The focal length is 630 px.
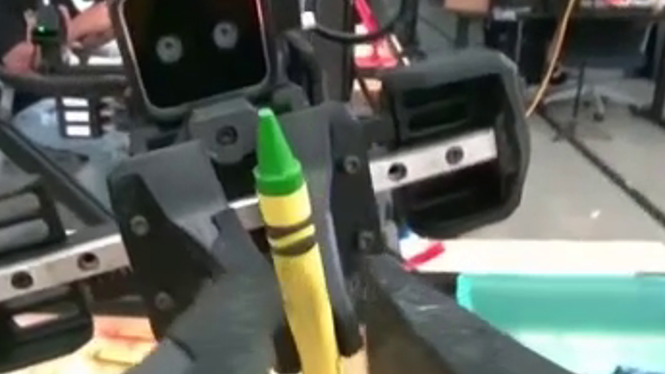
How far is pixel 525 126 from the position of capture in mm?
210

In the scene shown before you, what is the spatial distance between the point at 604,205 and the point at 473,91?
2.998 m

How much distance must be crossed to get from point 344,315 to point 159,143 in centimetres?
9.2

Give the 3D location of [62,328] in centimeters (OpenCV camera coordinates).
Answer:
(-8.6, 4.5, 19.2)

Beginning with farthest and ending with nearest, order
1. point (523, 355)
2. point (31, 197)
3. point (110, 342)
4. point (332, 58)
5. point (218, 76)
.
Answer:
1. point (110, 342)
2. point (332, 58)
3. point (218, 76)
4. point (31, 197)
5. point (523, 355)

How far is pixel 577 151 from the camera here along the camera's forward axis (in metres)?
3.687

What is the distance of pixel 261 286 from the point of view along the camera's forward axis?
0.301 feet

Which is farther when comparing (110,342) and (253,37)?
(110,342)

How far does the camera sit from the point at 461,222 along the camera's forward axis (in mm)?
222

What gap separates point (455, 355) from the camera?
73mm

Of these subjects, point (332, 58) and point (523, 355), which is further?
point (332, 58)

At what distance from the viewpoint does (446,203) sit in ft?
0.746

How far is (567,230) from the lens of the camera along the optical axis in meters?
2.715

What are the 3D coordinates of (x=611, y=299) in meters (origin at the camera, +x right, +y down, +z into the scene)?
(0.256, 0.104, 0.606)

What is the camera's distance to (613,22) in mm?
3943

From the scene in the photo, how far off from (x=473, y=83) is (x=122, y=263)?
12.6 cm

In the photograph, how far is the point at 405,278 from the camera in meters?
0.097

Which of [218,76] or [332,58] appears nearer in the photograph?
[218,76]

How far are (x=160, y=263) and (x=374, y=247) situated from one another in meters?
0.064

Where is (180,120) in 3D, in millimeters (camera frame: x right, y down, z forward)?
(-51, -22, 203)

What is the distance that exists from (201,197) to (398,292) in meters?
0.085

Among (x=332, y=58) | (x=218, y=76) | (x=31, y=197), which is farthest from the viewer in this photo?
(x=332, y=58)

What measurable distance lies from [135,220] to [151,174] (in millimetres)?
14
